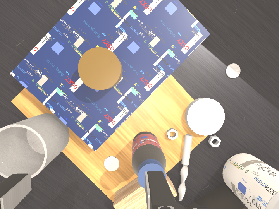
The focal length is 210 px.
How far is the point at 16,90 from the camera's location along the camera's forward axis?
333mm

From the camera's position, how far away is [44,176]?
1.142 feet

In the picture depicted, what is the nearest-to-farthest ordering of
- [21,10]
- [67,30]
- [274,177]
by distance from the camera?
[274,177] → [67,30] → [21,10]

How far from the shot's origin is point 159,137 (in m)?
0.347

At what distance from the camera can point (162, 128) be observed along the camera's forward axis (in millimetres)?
346

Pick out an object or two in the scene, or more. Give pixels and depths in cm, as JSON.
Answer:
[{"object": "coin", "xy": [111, 163], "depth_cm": 34.7}, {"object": "mug", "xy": [29, 147], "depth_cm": 33.4}, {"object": "book", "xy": [137, 47], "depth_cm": 29.9}, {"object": "nut", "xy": [175, 135], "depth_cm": 34.1}, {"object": "block", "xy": [135, 195], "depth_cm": 31.4}, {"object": "cylinder", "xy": [100, 69], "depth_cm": 25.7}]

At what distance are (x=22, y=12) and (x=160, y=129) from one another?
10.94 inches

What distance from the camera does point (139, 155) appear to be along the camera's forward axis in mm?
253

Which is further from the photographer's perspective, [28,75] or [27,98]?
[27,98]

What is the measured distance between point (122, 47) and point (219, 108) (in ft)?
0.575

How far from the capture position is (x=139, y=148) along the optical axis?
0.267 m

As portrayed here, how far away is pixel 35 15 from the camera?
0.323 metres

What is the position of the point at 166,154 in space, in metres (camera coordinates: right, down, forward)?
(0.044, 0.083, 0.350)

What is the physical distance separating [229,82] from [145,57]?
14.6 centimetres

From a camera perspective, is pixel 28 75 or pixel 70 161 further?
pixel 70 161

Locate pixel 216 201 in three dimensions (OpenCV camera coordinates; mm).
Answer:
(119, 151, 331)

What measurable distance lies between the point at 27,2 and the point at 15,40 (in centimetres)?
6.0

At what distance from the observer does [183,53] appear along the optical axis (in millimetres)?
302
